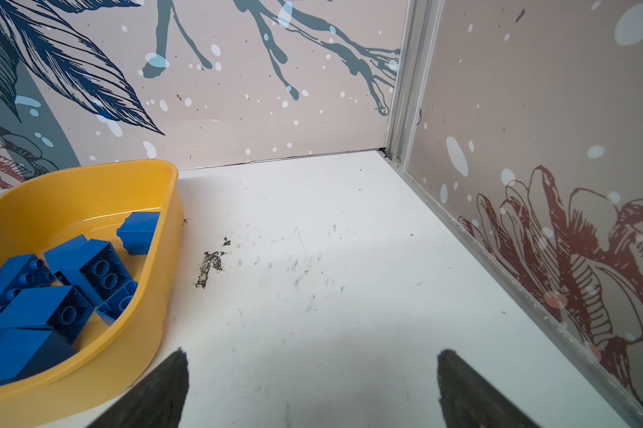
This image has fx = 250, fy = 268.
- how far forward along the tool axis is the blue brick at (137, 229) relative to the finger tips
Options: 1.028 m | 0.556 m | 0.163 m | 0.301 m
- 0.163 m
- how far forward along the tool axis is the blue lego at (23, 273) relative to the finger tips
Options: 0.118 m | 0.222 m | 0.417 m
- 0.118 m
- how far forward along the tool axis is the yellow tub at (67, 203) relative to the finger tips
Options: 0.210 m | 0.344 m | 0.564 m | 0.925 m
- 0.210 m
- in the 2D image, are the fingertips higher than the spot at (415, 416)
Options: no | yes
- yes
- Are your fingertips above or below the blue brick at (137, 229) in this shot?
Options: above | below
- below
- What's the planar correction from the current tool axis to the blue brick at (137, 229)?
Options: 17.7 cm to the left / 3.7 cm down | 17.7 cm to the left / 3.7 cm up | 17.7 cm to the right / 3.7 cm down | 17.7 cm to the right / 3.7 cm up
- 17.7 cm to the left / 3.7 cm down
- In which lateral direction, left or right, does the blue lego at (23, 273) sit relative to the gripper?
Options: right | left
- left
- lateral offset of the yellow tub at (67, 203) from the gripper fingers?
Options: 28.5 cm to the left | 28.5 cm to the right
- 28.5 cm to the left
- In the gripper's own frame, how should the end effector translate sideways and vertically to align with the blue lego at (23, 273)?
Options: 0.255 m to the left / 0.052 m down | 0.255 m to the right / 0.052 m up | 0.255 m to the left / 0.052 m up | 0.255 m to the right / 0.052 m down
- 0.255 m to the left / 0.052 m down
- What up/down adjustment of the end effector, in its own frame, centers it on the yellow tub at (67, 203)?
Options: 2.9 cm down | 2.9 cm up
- 2.9 cm down
